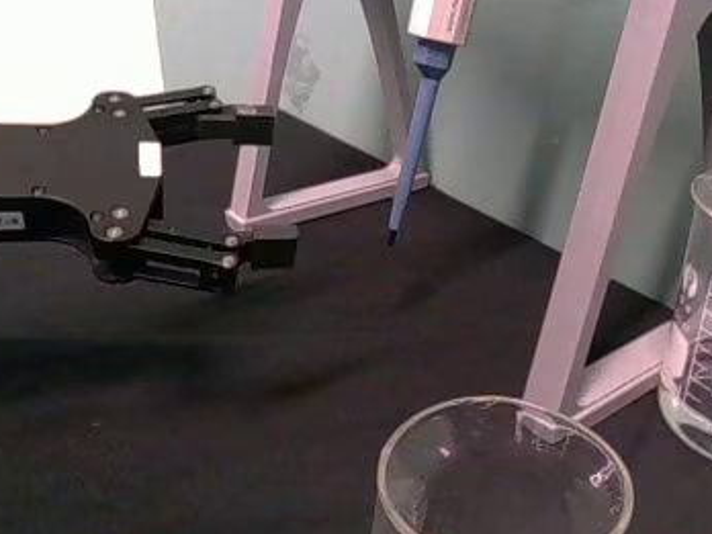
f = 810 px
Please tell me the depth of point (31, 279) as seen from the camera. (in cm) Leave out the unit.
51.2

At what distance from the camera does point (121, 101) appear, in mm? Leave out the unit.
358

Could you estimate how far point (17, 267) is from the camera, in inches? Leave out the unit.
20.8

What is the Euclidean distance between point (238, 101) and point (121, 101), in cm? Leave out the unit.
57.2

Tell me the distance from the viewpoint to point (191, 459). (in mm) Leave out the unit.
366

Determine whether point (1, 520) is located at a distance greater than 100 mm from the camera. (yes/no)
Yes.

